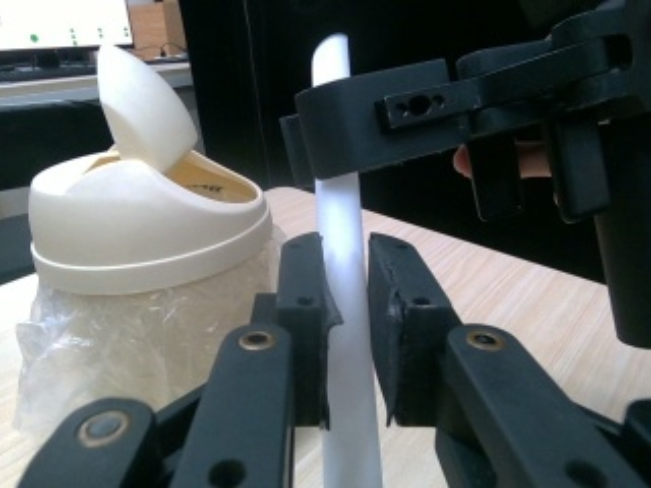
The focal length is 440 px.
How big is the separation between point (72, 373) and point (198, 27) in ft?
4.084

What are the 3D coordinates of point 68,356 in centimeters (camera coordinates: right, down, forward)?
(-12.7, 5.6, 21.1)

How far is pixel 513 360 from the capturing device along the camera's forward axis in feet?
0.220

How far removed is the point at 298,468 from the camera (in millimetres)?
266

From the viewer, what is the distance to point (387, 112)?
0.113 metres

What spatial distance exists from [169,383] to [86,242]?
82 millimetres

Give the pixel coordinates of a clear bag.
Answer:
[102, 336]

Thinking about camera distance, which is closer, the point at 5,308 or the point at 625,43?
the point at 625,43

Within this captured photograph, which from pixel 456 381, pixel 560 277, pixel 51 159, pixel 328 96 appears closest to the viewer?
pixel 456 381

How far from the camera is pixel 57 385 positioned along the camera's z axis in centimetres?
21.4

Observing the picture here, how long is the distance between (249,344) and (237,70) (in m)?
1.273

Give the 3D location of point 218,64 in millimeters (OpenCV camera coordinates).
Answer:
(-307, -515, 1246)

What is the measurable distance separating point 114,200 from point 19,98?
1.436 meters

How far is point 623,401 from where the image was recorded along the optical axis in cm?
31.5

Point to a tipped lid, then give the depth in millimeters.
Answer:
(143, 108), 209 millimeters

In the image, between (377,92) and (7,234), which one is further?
(7,234)

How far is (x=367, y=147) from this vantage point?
0.116 m

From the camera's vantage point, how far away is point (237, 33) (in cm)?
116.3

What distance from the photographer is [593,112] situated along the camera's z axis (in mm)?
136

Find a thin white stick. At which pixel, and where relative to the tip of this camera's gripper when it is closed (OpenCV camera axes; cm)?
[342, 306], offset (0.0, 0.6, -1.5)
